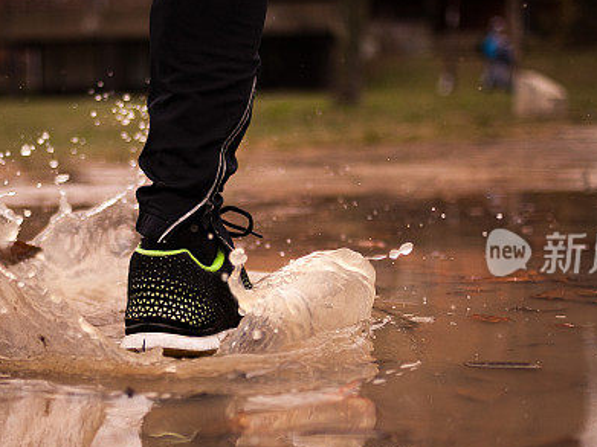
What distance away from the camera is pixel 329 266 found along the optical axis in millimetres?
2076

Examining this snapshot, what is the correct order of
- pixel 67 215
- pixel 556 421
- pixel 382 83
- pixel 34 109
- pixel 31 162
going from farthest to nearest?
pixel 382 83
pixel 34 109
pixel 31 162
pixel 67 215
pixel 556 421

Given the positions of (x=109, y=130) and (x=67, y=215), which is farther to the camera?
(x=109, y=130)

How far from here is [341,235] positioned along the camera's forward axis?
10.7 ft

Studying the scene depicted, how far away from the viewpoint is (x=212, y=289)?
5.91 ft

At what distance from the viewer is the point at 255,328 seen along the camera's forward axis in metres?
1.85

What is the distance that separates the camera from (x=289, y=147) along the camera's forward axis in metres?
7.96

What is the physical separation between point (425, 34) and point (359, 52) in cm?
2267

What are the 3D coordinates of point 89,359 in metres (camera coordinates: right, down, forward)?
(-0.35, 0.23, 1.76)

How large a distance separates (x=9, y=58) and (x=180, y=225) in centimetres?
3214

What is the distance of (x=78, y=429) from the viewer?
1.39 meters

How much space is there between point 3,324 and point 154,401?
0.41m

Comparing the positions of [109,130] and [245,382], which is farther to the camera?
[109,130]

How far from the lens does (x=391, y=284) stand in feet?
8.26

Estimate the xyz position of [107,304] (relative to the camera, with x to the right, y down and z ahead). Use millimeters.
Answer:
(-417, 177, 2302)

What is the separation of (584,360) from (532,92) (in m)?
11.1

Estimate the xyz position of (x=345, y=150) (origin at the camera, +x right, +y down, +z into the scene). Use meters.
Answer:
(0.33, -0.51, 7.51)

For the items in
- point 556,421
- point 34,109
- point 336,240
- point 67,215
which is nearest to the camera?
point 556,421

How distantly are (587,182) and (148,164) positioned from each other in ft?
11.0

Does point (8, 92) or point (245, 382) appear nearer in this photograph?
point (245, 382)

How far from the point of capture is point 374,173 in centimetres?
557

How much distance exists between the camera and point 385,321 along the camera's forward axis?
2111 mm

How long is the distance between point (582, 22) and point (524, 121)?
26.3 ft
